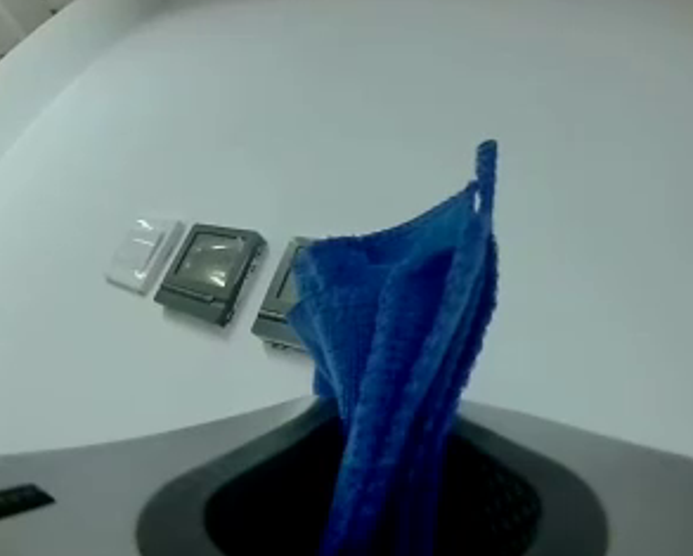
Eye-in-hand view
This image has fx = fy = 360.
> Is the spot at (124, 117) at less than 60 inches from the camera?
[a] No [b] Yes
b
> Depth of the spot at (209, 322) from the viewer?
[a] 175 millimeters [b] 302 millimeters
b
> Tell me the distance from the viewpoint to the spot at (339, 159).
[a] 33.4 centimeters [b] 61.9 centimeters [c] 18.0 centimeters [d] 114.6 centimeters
a
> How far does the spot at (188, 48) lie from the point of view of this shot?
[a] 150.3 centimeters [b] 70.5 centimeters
b
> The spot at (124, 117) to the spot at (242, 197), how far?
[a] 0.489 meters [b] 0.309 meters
a
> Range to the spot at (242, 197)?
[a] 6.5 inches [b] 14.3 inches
b
